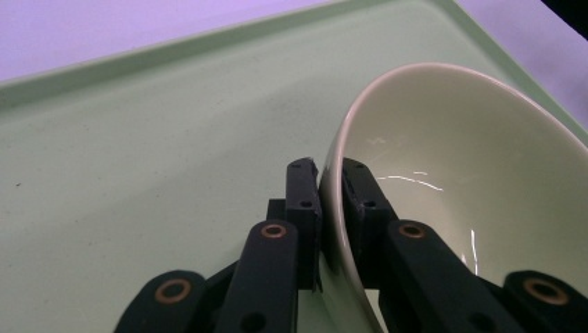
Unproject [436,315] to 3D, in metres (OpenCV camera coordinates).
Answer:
(0.023, 0.024, 0.049)

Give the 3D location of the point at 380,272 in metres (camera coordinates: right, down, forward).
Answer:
(0.022, 0.027, 0.076)

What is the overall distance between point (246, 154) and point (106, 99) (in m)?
0.07

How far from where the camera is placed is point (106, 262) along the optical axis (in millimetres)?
106

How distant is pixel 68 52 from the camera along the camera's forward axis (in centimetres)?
13.8

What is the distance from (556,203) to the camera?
0.13 meters

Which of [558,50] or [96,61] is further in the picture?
[558,50]

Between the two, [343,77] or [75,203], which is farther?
[343,77]

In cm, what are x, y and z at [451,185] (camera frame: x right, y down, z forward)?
(8.8, 1.0, 16.8)

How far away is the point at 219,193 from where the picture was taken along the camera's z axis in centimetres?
13.1

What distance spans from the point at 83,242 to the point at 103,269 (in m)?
0.01

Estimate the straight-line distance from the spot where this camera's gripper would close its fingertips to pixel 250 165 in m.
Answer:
0.04

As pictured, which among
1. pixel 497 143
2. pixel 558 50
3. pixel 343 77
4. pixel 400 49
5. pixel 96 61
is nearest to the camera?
pixel 96 61

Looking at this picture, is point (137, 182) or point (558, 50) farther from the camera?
point (558, 50)

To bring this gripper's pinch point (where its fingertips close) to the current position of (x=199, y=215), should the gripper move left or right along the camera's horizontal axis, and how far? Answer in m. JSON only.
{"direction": "left", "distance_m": 0.049}

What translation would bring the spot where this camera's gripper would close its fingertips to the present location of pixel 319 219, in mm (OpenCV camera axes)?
(-3, 6, -36)

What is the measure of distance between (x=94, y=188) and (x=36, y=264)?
0.03 metres

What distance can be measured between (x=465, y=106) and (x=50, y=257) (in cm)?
18.0

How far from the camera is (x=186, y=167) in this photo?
0.13 m

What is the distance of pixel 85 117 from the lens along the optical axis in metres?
0.13

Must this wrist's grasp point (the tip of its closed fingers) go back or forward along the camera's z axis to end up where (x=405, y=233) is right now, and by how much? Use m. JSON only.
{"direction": "back", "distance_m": 0.044}

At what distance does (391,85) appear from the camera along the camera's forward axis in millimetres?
121

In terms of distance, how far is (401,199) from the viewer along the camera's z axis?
0.16 metres

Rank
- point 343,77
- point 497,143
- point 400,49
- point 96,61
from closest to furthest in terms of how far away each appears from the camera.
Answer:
point 96,61, point 497,143, point 343,77, point 400,49

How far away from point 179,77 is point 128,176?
0.188 feet

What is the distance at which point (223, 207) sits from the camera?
0.422 ft

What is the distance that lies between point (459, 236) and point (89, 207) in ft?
0.58
